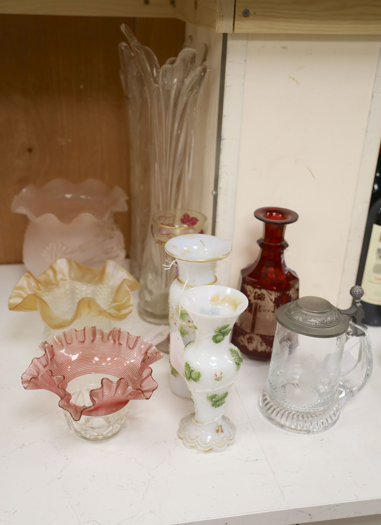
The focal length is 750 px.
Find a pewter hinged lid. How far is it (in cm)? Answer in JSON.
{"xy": [312, 317], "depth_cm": 87.9}
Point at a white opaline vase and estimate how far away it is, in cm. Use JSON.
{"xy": [210, 365], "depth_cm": 84.3}
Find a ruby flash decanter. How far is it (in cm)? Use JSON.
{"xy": [266, 286], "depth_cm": 100.5}
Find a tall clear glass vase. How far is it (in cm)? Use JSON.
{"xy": [156, 156], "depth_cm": 107.1}
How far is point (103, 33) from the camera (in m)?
1.192
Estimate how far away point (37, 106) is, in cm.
122.0
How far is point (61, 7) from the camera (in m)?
1.068
